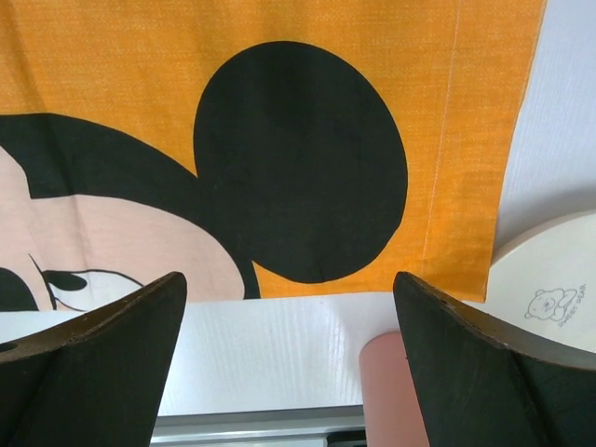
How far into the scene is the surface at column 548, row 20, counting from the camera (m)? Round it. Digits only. 0.20
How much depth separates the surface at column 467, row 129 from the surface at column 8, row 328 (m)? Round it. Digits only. 0.06
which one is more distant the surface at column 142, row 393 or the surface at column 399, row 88 surface at column 399, row 88
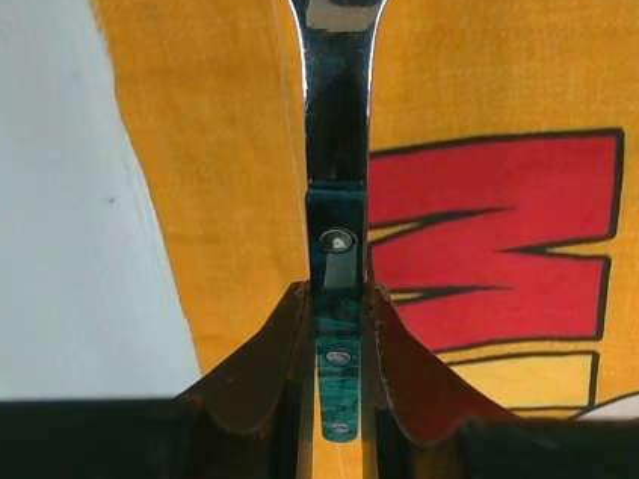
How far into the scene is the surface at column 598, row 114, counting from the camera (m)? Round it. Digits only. 0.15
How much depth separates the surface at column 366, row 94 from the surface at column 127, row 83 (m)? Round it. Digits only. 0.07
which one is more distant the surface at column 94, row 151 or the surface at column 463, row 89 surface at column 94, row 151
